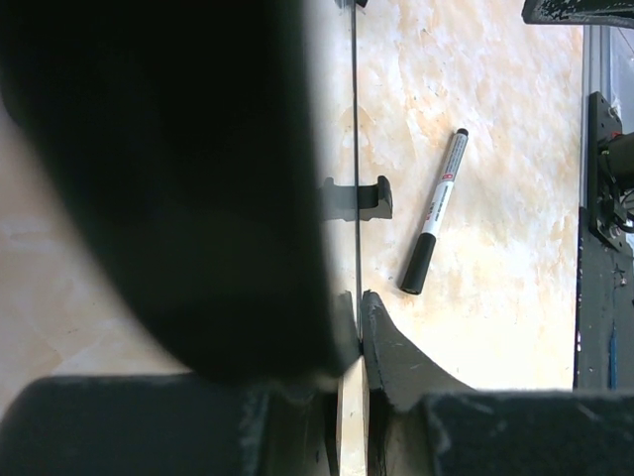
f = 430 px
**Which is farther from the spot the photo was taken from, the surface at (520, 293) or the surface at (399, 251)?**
The surface at (520, 293) sits farther back.

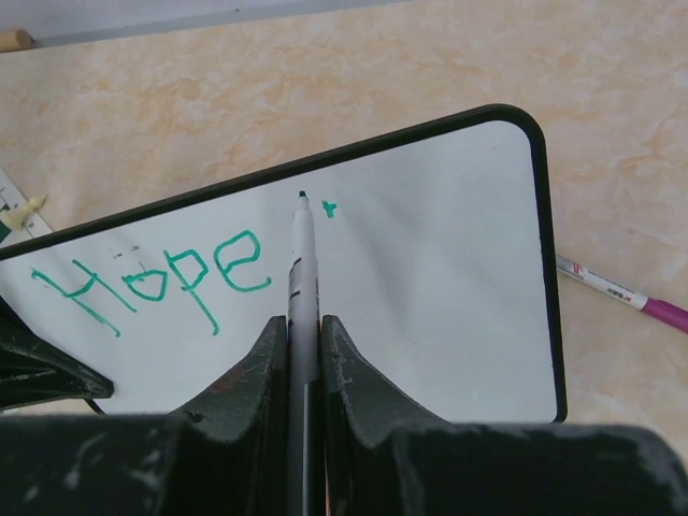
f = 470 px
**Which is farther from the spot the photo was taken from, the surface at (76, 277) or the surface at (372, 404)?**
The surface at (76, 277) sits farther back.

